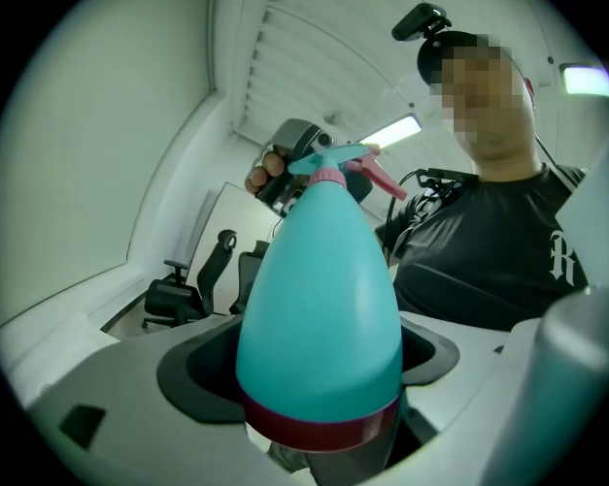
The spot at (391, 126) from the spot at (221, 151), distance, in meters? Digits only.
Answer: 2.61
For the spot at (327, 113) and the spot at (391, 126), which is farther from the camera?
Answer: spot at (327, 113)
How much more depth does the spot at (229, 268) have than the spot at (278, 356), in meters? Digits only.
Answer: 1.94
